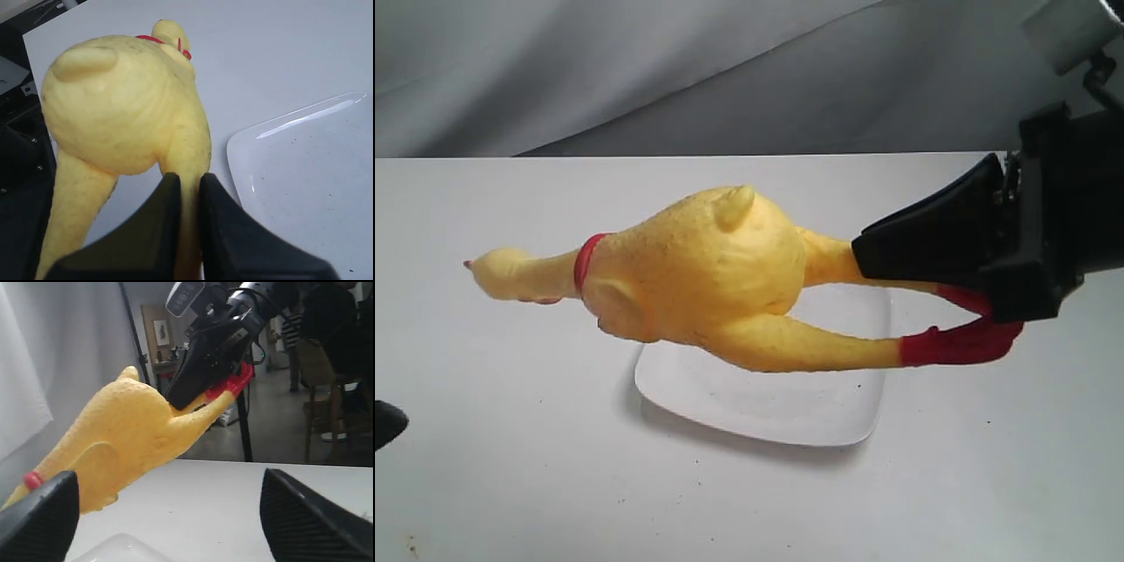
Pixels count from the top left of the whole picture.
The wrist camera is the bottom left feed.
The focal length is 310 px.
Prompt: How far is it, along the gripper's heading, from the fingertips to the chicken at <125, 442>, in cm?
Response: 13.6 cm

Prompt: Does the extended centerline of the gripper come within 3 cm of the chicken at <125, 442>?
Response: No

